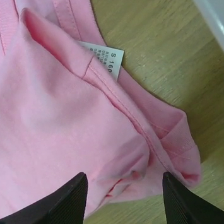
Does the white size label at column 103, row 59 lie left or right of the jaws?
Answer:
Left
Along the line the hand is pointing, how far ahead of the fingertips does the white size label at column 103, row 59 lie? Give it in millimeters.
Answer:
64mm
